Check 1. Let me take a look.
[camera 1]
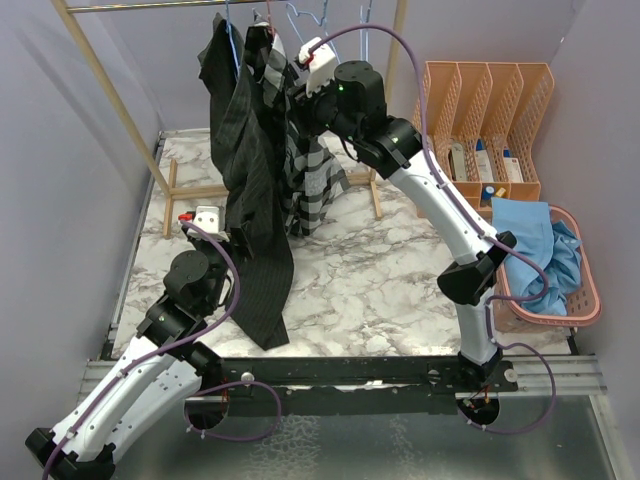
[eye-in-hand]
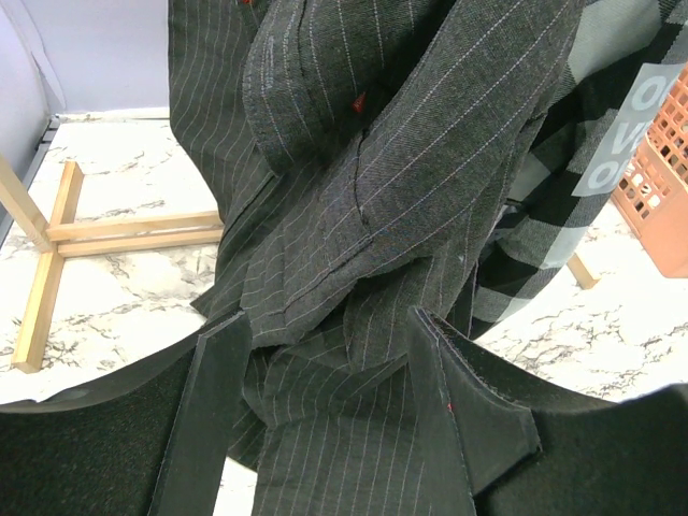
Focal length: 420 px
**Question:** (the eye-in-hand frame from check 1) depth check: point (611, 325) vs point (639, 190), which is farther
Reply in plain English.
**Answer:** Between point (639, 190) and point (611, 325), the one that lies farther from the camera is point (639, 190).

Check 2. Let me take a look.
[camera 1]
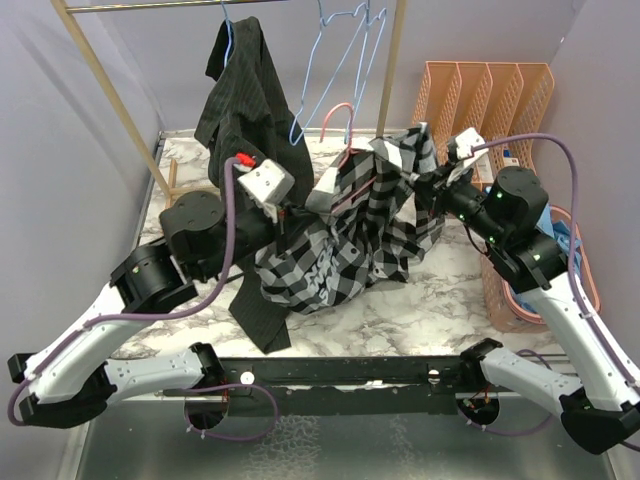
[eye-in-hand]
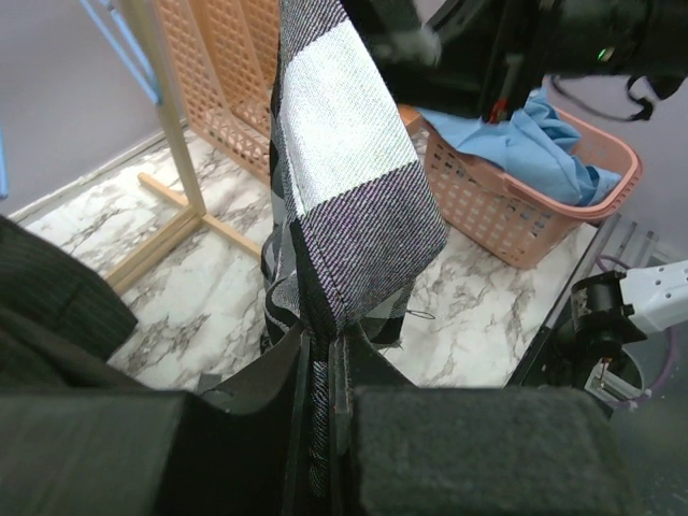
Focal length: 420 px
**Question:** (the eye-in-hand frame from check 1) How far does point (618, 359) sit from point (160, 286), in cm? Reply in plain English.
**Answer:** The real-world distance between point (160, 286) and point (618, 359) is approximately 49.3 cm.

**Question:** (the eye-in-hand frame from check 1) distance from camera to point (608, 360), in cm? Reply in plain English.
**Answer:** From the lens, point (608, 360) is about 44.2 cm away.

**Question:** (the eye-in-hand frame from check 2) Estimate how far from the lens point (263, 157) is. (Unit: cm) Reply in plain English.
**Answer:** The depth at point (263, 157) is 70.2 cm.

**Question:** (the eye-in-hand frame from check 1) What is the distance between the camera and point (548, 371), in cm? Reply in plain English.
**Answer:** The depth of point (548, 371) is 42.9 cm.

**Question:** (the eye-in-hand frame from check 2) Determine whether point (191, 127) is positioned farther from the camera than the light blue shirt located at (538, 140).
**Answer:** yes

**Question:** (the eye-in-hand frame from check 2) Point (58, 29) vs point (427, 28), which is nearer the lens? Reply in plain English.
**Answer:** Measured from the camera, the closer of point (58, 29) and point (427, 28) is point (427, 28).

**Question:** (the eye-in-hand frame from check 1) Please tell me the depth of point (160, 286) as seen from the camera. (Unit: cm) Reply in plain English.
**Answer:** Relative to the camera, point (160, 286) sits at a depth of 44.7 cm.

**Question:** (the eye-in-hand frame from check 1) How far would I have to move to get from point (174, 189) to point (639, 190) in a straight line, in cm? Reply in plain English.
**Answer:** Point (639, 190) lies at a distance from point (174, 189) of about 61.2 cm.

